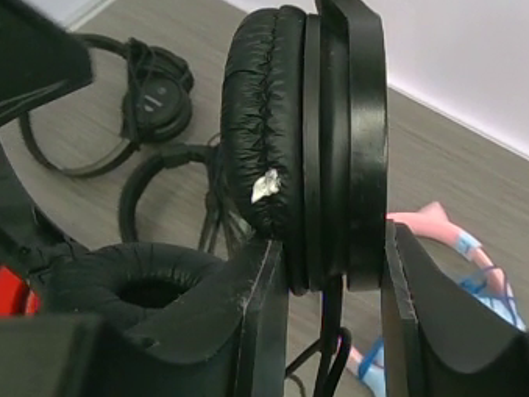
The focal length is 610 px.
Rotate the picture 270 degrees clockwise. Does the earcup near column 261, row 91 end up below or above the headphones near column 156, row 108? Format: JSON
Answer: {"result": "above"}
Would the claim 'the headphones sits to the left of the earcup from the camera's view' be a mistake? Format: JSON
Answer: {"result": "no"}
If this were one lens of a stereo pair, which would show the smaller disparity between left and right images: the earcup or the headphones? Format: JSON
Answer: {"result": "the headphones"}
